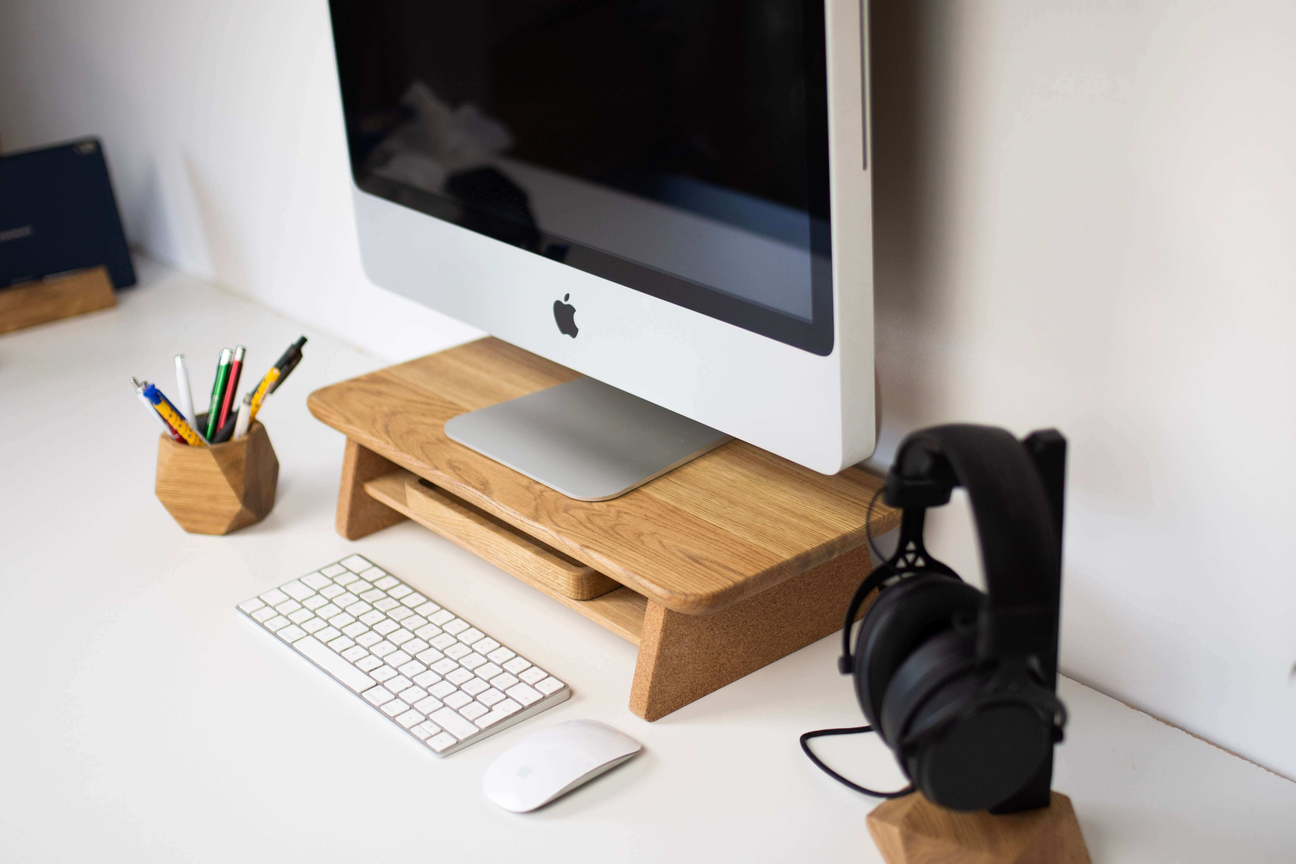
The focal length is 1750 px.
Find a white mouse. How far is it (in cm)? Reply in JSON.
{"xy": [555, 763], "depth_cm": 110.0}
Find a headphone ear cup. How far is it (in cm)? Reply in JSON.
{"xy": [903, 630], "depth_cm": 92.8}
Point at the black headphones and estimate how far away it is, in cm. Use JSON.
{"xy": [960, 632], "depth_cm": 90.2}
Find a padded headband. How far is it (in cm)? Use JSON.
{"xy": [997, 525], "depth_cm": 86.3}
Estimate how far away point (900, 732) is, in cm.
91.3
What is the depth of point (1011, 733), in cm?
90.6
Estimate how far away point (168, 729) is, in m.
1.17
